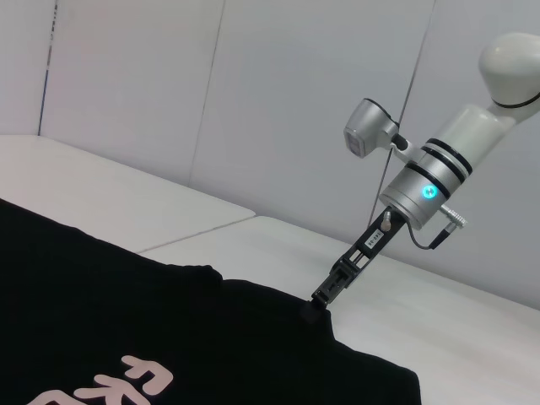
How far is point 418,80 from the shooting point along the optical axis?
849 millimetres

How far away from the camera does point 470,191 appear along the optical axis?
0.838m

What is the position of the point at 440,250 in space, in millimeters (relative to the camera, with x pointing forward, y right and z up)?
(864, 295, -75)

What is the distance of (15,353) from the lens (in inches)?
15.31

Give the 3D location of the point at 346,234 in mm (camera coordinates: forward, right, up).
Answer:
(923, 148, -53)

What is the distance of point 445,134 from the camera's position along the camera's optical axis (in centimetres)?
51.4

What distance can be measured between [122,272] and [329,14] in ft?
1.913

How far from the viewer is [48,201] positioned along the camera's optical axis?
744 millimetres

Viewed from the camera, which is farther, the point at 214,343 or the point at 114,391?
the point at 214,343

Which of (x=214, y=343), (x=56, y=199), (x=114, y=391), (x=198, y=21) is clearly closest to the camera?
(x=114, y=391)

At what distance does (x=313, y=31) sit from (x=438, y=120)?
10.42 inches

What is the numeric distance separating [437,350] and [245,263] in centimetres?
26.0

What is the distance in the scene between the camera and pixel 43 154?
0.992 m

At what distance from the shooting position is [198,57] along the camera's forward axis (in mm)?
992

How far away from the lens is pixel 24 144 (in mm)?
1038

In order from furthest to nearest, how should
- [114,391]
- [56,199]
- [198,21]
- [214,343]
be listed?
[198,21], [56,199], [214,343], [114,391]

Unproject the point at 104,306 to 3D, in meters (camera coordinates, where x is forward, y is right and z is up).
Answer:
(0.485, -0.150, -0.095)

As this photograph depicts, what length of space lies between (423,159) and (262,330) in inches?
9.10

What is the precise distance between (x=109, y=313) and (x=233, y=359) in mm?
124

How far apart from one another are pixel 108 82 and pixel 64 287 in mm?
670

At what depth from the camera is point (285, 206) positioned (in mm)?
966

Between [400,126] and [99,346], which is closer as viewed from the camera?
[99,346]

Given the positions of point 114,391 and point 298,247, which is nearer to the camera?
point 114,391
